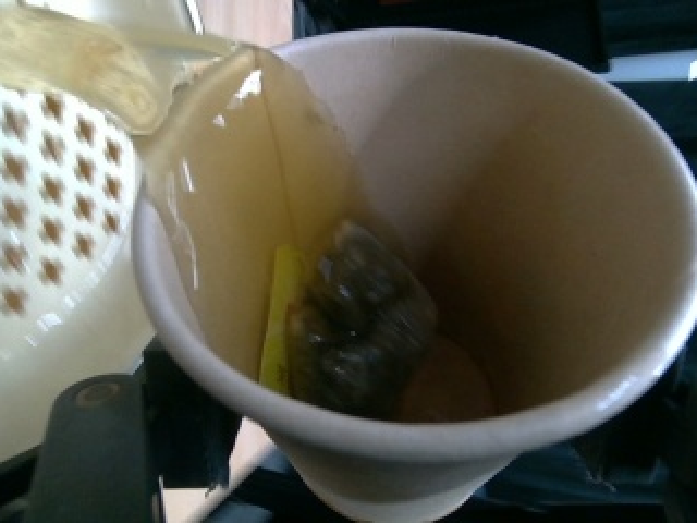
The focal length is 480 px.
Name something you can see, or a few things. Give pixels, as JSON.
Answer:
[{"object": "yellow tag", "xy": [277, 317]}, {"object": "cup", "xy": [497, 219]}, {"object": "tea", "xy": [225, 173]}]

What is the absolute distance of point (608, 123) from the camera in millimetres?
77

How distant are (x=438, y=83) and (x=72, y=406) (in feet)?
0.269

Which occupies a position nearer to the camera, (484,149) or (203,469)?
(203,469)

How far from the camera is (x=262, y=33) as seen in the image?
42.0 centimetres

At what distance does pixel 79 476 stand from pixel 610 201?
8.5cm

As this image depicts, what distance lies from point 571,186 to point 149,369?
78 mm

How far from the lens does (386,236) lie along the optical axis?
0.132 metres

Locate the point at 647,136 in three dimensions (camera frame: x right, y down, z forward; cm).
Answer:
(4.5, -1.9, 7.1)

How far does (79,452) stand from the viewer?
5.6 cm

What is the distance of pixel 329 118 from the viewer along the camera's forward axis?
9.5 cm

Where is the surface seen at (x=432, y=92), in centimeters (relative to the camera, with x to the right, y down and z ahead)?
(1.7, -3.3, 9.3)

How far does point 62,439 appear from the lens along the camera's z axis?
58mm

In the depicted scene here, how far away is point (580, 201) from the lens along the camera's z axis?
8.4cm

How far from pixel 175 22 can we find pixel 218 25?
5.3cm

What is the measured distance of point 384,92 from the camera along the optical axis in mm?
94
